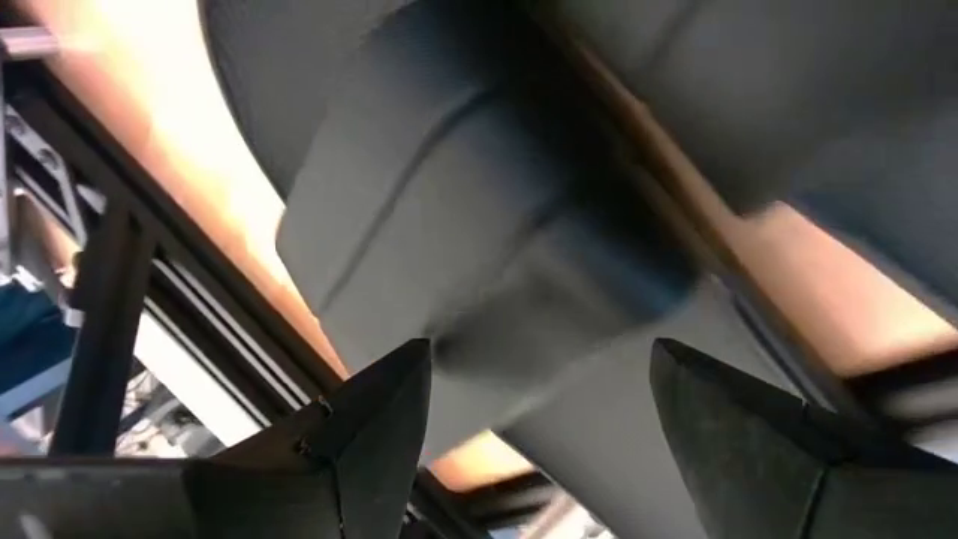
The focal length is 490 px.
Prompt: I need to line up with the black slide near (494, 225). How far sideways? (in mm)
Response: left by 8

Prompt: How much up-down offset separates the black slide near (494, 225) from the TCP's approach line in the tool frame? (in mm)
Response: up by 31

